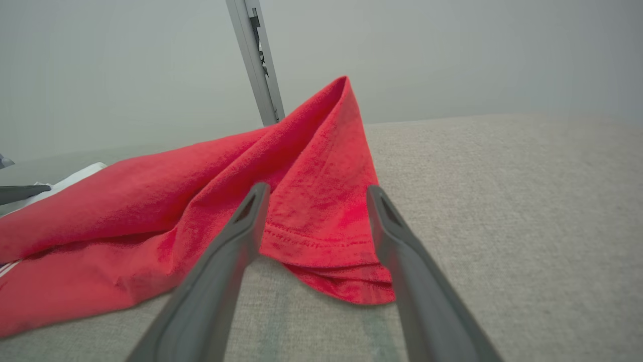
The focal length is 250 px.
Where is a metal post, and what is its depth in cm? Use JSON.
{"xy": [256, 61], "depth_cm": 56.1}
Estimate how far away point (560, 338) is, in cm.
10.9
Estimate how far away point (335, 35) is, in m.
0.505
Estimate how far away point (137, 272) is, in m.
0.140
